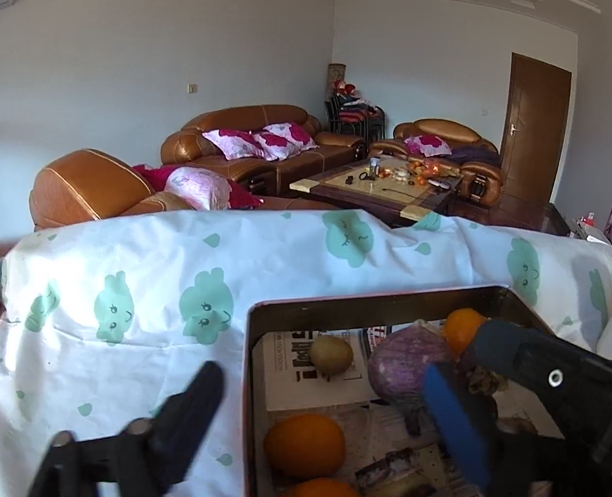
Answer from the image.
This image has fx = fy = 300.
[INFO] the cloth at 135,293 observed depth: 8.8 in
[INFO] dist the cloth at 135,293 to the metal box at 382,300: 7.8 in
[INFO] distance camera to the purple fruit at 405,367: 5.5 in
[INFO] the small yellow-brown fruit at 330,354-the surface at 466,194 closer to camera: The small yellow-brown fruit at 330,354
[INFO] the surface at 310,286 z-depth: 8.8 in
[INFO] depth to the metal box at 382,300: 7.6 in
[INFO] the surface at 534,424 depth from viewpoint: 5.0 in
